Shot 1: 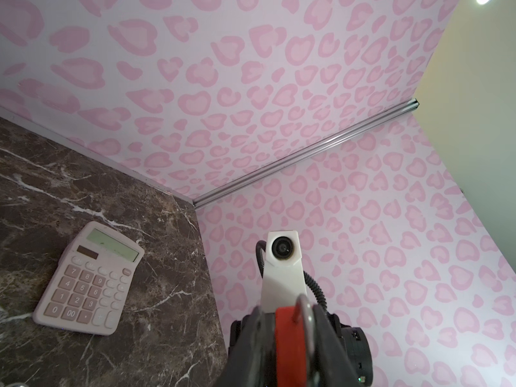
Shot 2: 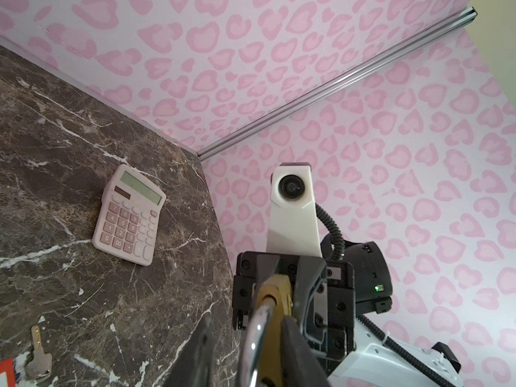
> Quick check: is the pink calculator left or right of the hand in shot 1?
left
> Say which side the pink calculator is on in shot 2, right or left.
left
